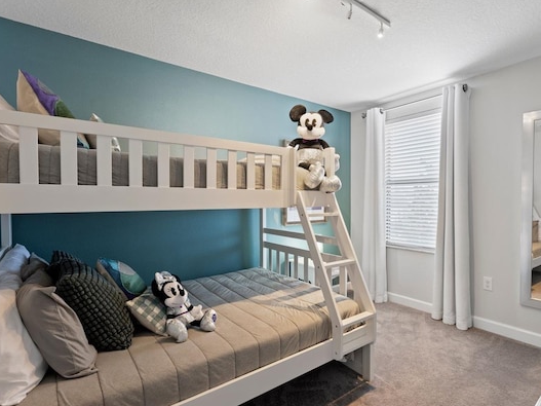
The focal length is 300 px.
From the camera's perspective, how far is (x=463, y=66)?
246 cm

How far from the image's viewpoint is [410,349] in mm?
2338

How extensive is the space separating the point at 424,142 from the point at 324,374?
2.46 m

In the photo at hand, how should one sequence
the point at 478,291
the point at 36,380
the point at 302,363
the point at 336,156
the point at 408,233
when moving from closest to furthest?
the point at 36,380
the point at 302,363
the point at 336,156
the point at 478,291
the point at 408,233

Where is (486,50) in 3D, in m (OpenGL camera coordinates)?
(1.67, 1.18, -2.19)

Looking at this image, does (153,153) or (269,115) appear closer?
(153,153)

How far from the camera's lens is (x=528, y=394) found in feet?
5.82

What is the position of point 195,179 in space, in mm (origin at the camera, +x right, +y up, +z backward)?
(-394, 127, -1605)

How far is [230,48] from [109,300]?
6.21ft

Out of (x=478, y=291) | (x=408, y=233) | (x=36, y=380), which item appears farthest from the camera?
(x=408, y=233)

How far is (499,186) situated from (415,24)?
1628 mm

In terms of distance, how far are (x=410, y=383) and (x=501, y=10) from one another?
239cm

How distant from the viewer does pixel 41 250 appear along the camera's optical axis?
2142 mm

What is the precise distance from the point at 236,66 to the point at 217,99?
0.37 metres

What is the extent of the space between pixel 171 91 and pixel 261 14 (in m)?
1.09

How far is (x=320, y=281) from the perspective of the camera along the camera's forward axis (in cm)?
180

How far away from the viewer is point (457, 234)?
267 centimetres

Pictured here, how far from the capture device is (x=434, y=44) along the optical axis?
6.96 feet

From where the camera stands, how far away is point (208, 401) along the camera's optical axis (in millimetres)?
1321

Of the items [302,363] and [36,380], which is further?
[302,363]

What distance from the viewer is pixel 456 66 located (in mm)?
2462

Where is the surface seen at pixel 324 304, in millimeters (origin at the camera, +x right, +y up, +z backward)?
(355, -654, -1918)

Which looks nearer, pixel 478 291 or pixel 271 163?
pixel 271 163
